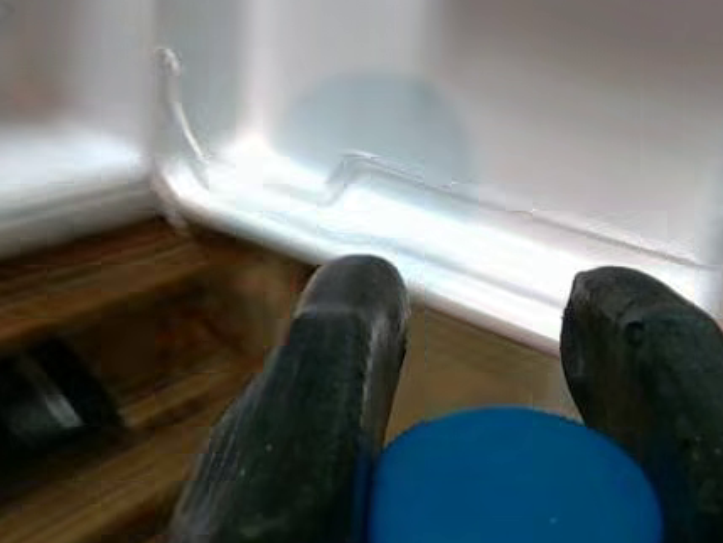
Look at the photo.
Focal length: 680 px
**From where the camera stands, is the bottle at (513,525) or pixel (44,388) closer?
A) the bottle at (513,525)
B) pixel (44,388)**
A

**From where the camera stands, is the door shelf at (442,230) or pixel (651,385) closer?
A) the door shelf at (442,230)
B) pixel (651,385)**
B

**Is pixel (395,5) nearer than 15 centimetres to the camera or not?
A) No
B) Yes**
A

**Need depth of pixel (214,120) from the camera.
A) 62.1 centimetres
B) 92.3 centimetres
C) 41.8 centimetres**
C

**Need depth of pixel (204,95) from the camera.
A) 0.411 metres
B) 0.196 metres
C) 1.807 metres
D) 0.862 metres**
A

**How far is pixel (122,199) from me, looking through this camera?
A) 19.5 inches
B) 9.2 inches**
A

